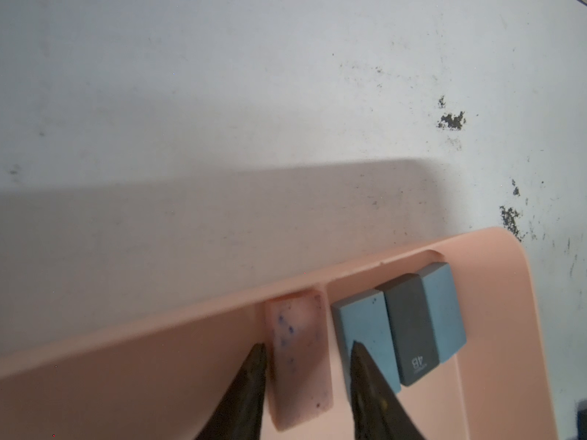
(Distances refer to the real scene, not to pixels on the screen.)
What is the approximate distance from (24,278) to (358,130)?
0.462ft

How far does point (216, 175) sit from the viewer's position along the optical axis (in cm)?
10.2

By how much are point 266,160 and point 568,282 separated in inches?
10.96

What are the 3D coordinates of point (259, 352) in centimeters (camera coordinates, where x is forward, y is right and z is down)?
(8.8, -1.2, 4.3)

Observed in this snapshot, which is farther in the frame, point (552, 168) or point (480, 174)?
point (552, 168)

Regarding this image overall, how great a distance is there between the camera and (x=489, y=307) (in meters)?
0.128

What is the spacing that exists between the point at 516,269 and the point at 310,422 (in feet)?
0.385

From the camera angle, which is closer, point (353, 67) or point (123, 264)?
point (123, 264)

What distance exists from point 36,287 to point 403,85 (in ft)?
0.606

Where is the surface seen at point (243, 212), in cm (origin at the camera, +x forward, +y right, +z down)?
(10.5, -2.1, -0.3)

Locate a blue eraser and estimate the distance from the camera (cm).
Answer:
[360,327], 11.0 cm

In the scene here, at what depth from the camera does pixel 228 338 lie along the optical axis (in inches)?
3.85

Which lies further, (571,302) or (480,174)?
(571,302)

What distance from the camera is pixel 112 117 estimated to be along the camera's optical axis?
3.60 inches

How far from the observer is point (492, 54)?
0.594 ft

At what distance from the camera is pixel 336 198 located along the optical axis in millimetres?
122

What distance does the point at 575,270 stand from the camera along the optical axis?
0.209 meters

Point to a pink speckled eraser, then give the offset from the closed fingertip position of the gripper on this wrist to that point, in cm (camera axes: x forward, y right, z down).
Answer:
[299, 354], offset (0.3, -0.3, 0.1)

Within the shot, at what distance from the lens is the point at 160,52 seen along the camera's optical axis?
9.8 centimetres
